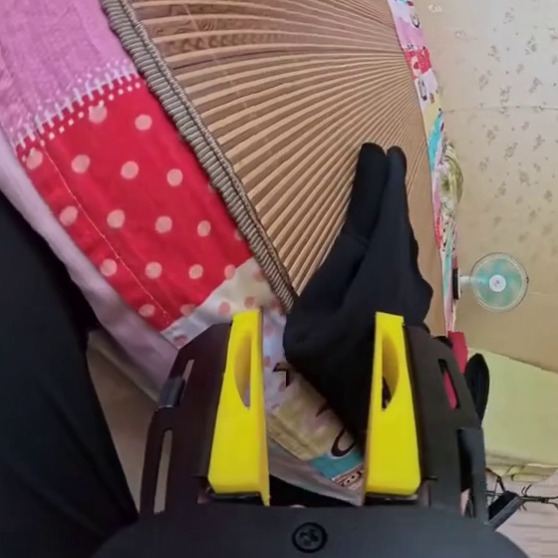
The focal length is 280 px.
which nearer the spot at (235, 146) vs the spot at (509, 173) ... spot at (235, 146)
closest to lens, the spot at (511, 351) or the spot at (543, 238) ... spot at (543, 238)
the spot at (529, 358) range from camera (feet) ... 6.2
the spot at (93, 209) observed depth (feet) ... 0.3
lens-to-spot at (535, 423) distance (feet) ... 5.0
